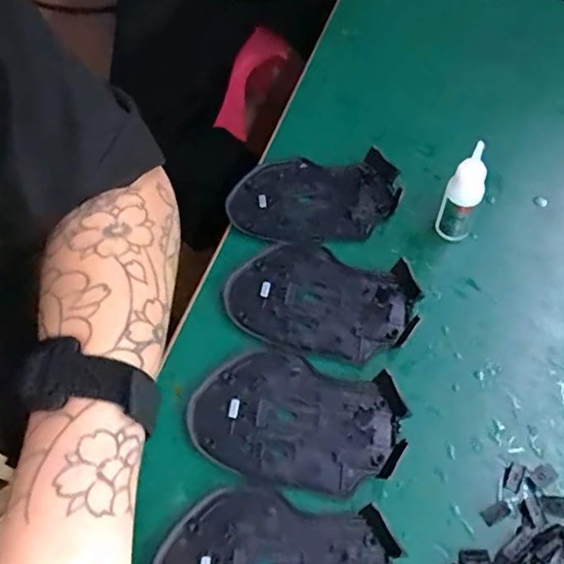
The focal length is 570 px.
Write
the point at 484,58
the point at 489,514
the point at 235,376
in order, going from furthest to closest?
1. the point at 484,58
2. the point at 235,376
3. the point at 489,514

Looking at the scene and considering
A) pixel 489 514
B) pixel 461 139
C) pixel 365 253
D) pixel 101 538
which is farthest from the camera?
pixel 461 139

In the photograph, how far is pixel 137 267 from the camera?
0.962ft

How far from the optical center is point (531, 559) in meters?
0.272

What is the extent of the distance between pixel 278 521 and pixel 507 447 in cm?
12.9

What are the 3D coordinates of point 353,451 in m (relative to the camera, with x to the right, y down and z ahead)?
(0.039, 0.091, 0.306)

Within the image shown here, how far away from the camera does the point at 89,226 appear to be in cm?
29.1

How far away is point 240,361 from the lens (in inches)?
13.26

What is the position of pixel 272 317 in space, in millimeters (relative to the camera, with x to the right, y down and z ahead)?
(-6, 22, 351)

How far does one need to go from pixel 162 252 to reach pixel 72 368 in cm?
8.0

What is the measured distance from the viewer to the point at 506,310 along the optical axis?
0.350m

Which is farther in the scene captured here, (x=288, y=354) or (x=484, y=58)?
(x=484, y=58)

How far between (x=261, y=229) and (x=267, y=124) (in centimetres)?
118.7

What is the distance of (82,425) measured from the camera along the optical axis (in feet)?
0.812

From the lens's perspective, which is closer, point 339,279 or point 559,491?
point 559,491

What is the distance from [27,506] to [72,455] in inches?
0.99

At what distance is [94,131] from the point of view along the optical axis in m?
0.288

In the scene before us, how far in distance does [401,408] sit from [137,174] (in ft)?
0.633

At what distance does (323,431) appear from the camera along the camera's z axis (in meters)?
0.312

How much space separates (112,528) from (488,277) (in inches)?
10.33

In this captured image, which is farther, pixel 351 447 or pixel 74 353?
pixel 351 447

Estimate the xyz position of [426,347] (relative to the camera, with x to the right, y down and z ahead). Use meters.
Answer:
(0.086, 0.039, 0.338)

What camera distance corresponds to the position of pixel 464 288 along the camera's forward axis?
36.0cm
